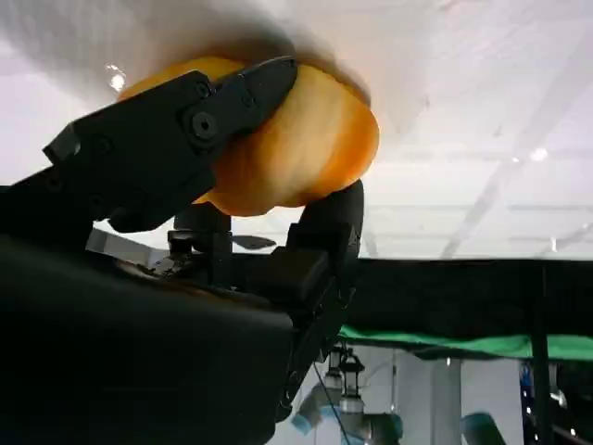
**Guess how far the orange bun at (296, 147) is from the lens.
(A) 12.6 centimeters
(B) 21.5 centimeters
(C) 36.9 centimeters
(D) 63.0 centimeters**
A

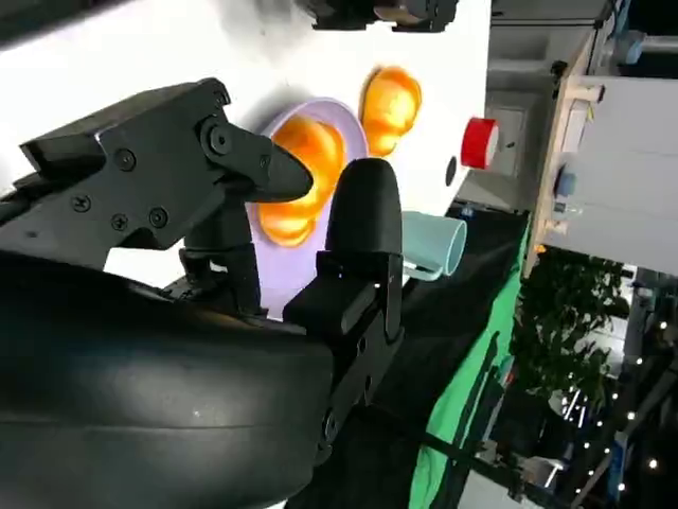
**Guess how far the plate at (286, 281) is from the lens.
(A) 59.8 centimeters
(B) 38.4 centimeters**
B

